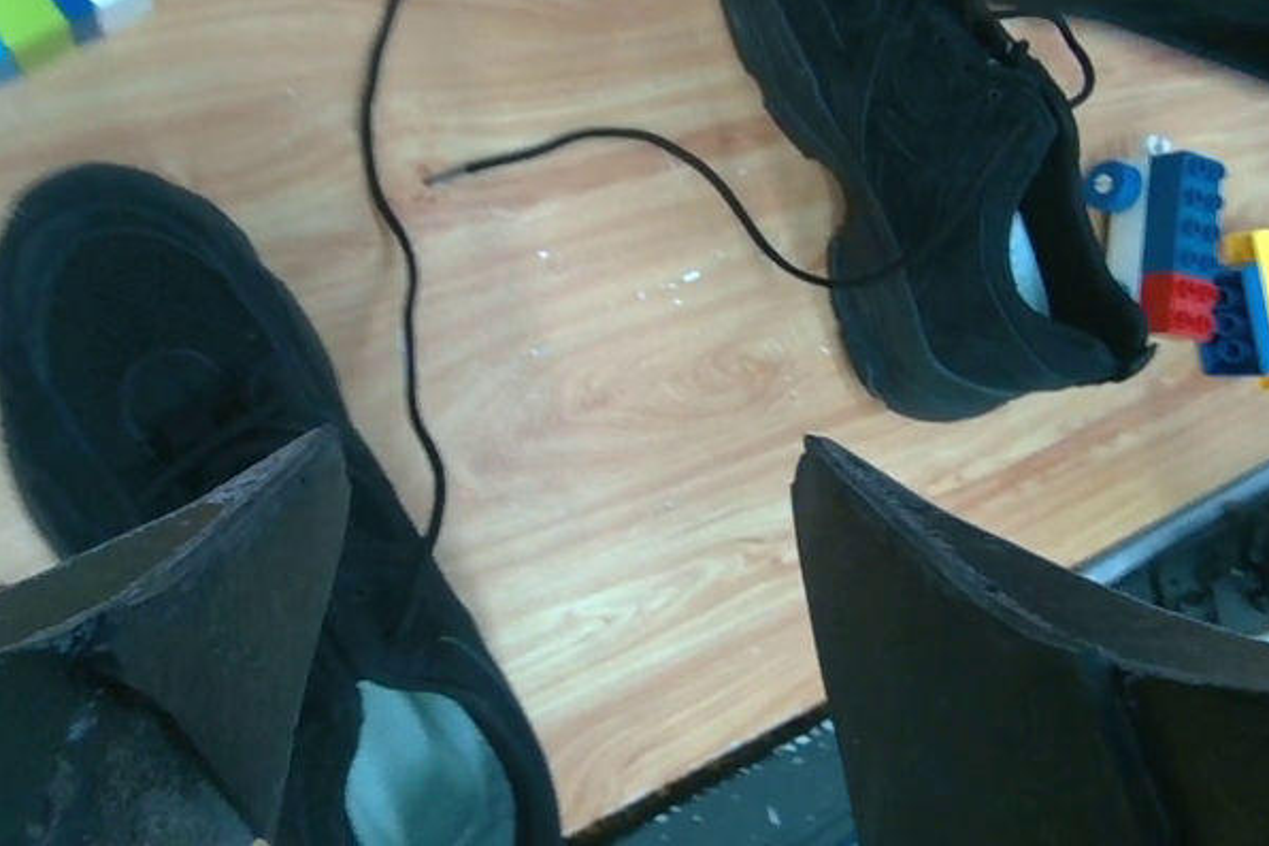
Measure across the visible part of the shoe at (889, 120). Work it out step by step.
Real size ≈ 10.3 cm
Endpoints: (803, 152), (1039, 66)
Size in pixels = √((1039 - 803)² + (152 - 66)²) = 251 px
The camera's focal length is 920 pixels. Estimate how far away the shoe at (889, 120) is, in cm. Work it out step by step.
Depth = focal length · real size / size in pixels = 920 · 10.3 / 251 = 37.8 cm
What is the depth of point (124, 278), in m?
0.26
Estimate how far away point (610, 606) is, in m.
0.39
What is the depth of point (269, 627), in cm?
11.2
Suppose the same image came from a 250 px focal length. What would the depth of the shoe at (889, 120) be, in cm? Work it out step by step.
Depth = focal length · real size / size in pixels = 250 · 10.3 / 251 = 10.3 cm
